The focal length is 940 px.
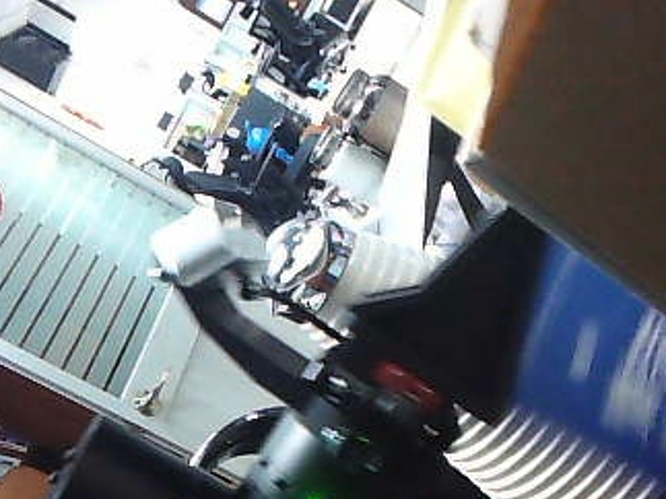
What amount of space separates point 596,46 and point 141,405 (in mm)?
2423

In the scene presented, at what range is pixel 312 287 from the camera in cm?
58.7

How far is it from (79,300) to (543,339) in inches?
89.88

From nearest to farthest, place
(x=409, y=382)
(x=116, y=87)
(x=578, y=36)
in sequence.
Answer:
1. (x=578, y=36)
2. (x=409, y=382)
3. (x=116, y=87)

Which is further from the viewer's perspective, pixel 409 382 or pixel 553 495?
pixel 553 495

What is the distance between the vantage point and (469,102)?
0.540ft

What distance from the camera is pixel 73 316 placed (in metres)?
2.430

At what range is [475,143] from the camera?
153 millimetres

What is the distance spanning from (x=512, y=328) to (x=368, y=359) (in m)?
0.046

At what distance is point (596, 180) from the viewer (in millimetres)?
168

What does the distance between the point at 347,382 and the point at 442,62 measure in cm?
15.1

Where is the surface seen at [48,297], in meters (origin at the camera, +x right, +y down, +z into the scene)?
(-0.739, 0.123, 2.389)

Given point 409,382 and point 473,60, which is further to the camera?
point 409,382

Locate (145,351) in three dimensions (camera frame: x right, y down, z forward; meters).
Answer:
(-0.510, 0.276, 2.512)

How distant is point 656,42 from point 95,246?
2461 mm

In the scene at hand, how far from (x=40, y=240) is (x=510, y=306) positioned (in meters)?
2.300

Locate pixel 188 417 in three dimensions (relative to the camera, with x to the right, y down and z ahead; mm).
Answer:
(-396, 461, 2532)

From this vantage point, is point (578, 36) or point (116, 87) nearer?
point (578, 36)

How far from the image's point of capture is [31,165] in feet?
8.259

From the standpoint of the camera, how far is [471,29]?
0.165 meters

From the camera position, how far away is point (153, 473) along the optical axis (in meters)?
0.317

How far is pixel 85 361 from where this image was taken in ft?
7.914

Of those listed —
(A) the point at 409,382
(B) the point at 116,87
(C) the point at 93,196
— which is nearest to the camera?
(A) the point at 409,382
